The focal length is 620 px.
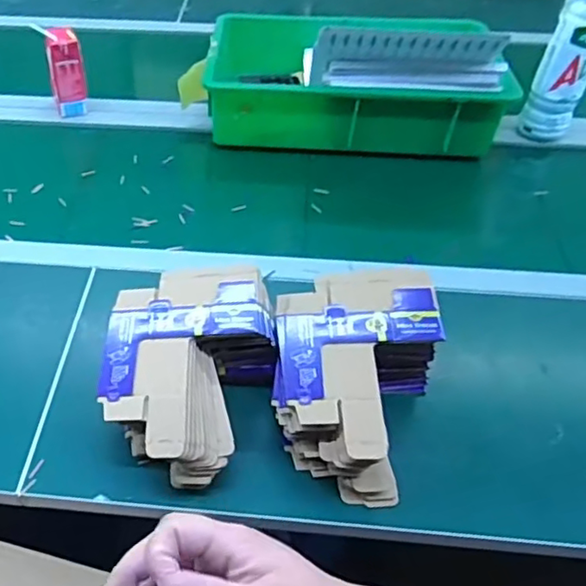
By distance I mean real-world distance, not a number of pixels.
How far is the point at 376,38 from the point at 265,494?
56.8 cm

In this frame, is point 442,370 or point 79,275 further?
point 79,275

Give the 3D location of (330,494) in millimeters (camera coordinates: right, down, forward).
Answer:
(31, 168, 511)

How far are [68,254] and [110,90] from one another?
3.998ft

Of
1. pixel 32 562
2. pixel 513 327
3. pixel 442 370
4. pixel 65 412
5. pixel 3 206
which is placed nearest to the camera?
pixel 32 562

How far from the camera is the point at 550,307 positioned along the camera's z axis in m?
0.71

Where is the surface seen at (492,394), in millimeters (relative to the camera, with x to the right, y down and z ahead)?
(183, 99, 614)

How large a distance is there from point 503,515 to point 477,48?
569 mm

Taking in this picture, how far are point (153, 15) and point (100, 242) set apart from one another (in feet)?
2.55

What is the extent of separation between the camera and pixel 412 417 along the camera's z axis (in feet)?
1.88

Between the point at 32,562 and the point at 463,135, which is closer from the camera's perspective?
the point at 32,562

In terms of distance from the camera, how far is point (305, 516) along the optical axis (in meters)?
0.50

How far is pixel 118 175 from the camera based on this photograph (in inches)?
33.78

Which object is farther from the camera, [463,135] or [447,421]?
[463,135]

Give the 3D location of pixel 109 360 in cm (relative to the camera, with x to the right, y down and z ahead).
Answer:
(-15.9, 5.8, 51.5)

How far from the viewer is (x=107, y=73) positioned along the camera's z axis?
5.762ft

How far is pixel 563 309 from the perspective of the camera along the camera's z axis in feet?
2.37

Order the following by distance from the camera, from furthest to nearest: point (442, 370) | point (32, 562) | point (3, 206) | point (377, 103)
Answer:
point (377, 103) > point (3, 206) > point (442, 370) > point (32, 562)

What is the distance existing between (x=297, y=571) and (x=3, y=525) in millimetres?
327

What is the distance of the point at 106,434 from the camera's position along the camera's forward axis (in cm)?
53.4

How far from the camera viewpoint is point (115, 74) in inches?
69.32

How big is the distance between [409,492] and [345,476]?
56 millimetres

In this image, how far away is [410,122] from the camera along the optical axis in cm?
90.2
